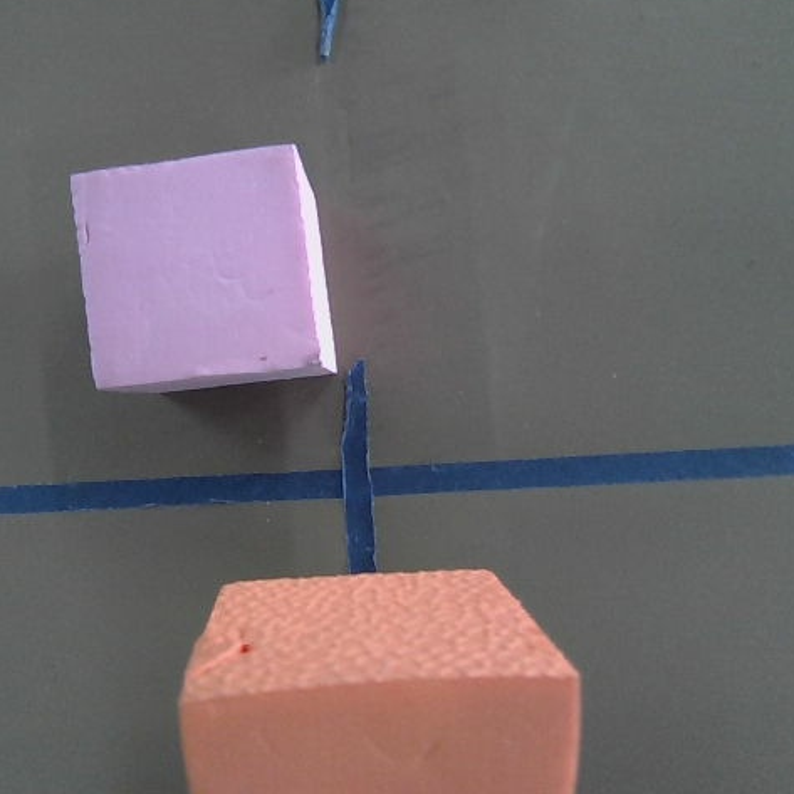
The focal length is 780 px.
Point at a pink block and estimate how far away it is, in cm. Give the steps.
Location: (371, 684)
Edge pixels: (185, 682), (579, 682)
Apparent span = 579 - 185 = 394 px
Physical span ≈ 5.8 cm
Distance = focal length * physical span / apparent span = 780 * 5.8 / 394 = 11.5 cm
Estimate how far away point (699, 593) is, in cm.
25.4
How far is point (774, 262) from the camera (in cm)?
25.5
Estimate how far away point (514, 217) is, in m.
0.261
